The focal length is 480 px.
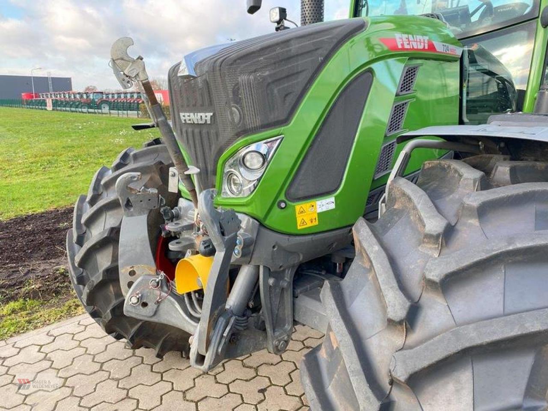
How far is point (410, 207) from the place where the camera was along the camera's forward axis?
1.60 meters

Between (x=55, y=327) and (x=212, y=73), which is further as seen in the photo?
(x=55, y=327)

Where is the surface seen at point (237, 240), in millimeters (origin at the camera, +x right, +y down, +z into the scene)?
(-142, 139, 1882)

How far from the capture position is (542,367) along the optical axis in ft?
3.69

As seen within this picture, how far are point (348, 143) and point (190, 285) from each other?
914mm

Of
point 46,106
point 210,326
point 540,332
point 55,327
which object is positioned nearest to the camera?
point 540,332

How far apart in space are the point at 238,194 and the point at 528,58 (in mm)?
1752

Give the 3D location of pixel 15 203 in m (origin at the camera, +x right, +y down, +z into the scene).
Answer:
(-4.19, -0.03, 7.79)

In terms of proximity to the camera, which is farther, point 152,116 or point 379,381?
point 152,116

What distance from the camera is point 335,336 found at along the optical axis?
1378mm

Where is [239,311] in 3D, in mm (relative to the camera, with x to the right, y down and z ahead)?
(-142, 445, 2006)

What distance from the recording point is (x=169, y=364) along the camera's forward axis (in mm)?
3184

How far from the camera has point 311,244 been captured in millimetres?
2059

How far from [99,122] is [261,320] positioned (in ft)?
89.2

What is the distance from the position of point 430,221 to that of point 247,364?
83.9 inches

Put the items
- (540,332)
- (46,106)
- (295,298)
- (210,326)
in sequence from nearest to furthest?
(540,332) < (210,326) < (295,298) < (46,106)

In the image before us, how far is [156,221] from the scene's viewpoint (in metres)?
2.53

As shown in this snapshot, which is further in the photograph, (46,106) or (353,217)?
(46,106)

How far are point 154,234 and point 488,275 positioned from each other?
1.74 metres

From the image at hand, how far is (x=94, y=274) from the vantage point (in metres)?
2.68

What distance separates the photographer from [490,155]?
6.22ft

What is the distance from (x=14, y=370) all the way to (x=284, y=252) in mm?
2324

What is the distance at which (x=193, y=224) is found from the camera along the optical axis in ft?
7.16
